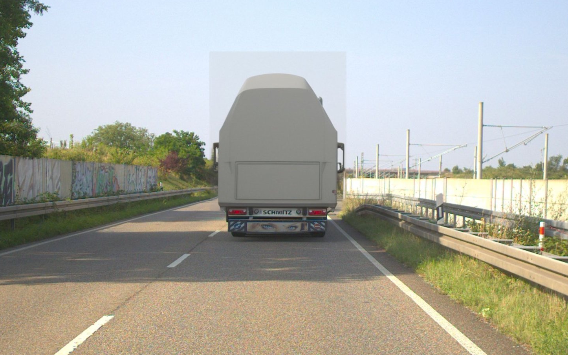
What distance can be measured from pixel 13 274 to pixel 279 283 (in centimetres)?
428

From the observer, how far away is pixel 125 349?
38.3 feet

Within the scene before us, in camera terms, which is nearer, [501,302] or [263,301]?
[501,302]

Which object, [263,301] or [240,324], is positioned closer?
[240,324]

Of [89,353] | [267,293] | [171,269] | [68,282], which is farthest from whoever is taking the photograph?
[171,269]

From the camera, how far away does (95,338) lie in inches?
490

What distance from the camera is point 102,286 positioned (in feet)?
59.8

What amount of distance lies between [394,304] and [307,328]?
2920 mm

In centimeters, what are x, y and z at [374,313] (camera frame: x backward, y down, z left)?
(-1497, 150, -101)

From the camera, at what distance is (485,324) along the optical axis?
45.5 ft

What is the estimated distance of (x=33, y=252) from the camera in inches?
1030

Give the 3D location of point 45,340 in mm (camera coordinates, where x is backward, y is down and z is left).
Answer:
(-12268, 1481, 2173)

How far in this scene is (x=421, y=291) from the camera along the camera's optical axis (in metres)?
17.9

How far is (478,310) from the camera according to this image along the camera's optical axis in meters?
15.3

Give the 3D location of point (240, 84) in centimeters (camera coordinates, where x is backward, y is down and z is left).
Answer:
(-3057, -210, 97)

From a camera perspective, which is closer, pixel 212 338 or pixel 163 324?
pixel 212 338

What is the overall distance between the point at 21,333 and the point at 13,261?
10981mm

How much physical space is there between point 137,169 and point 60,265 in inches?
2084

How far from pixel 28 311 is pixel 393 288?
19.0ft

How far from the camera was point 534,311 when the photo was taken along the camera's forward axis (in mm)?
13999

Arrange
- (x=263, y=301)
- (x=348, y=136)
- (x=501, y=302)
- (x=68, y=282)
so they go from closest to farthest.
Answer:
(x=501, y=302), (x=263, y=301), (x=68, y=282), (x=348, y=136)

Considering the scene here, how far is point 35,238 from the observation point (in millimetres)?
29941

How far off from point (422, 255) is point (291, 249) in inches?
180
